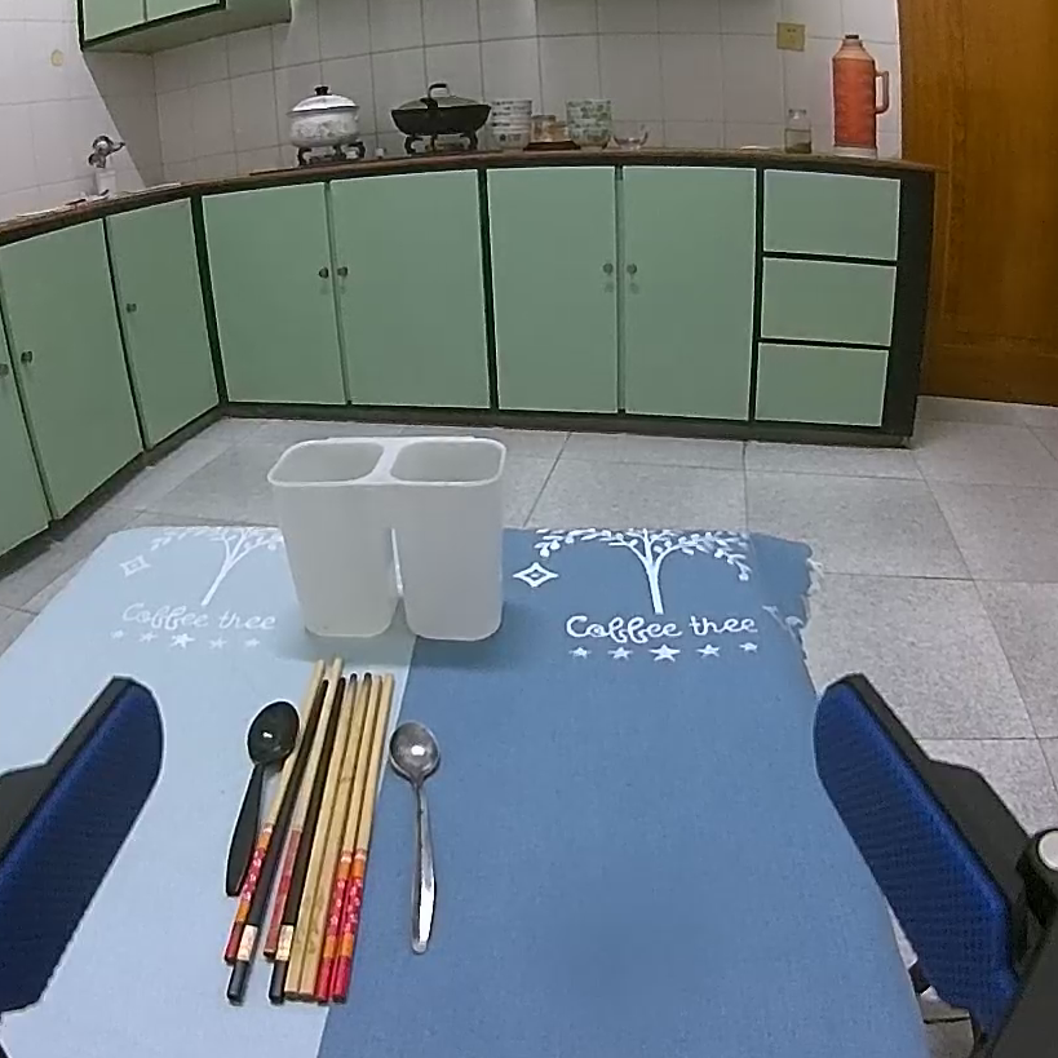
- depth check: the metal spoon seen at x=411, y=749 vs the white two-compartment utensil holder seen at x=354, y=504, which is farther
- The white two-compartment utensil holder, I'd say.
- Would you mind estimating how wide the white two-compartment utensil holder seen at x=354, y=504 is?
- The white two-compartment utensil holder seen at x=354, y=504: about 14.1 cm.
